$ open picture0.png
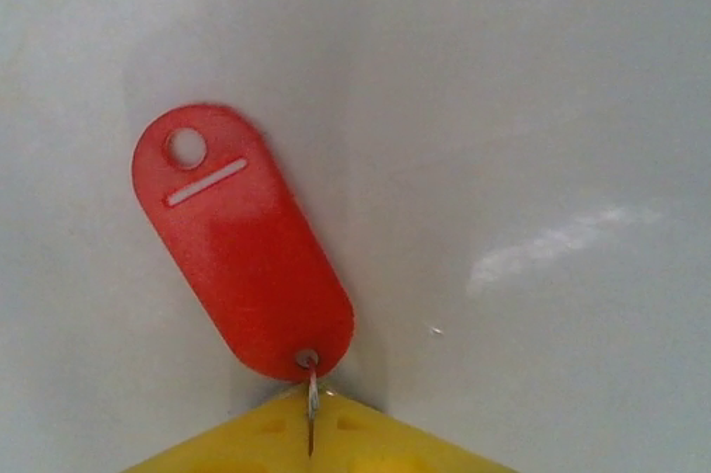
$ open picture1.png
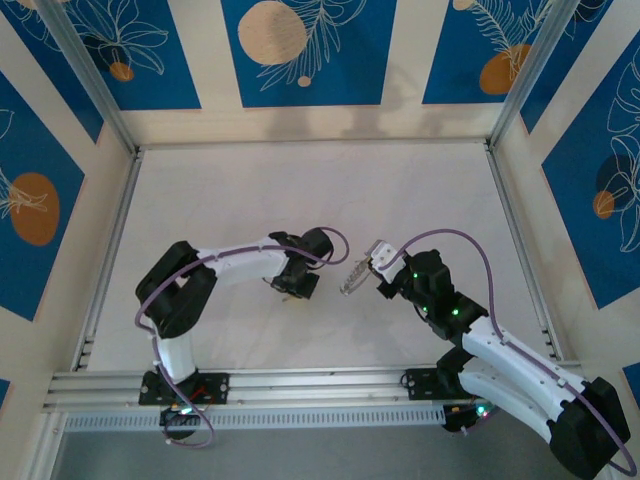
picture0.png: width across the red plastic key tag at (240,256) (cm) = 2.2
